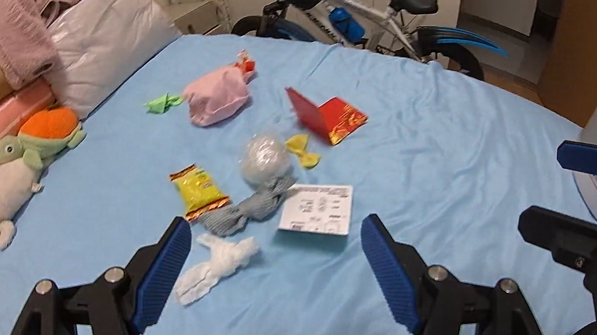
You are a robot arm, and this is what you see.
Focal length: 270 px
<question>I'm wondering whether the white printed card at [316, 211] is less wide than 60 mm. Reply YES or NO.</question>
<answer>NO</answer>
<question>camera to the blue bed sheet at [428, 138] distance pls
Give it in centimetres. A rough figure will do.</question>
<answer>around 41 cm</answer>
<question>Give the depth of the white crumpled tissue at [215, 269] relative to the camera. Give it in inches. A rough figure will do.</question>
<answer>around 11 in</answer>
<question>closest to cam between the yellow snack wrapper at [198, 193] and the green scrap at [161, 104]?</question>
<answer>the yellow snack wrapper</answer>
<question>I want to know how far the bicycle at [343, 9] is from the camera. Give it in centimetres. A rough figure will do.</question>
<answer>around 88 cm</answer>
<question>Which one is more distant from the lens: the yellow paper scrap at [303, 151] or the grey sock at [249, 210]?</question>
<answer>the yellow paper scrap</answer>
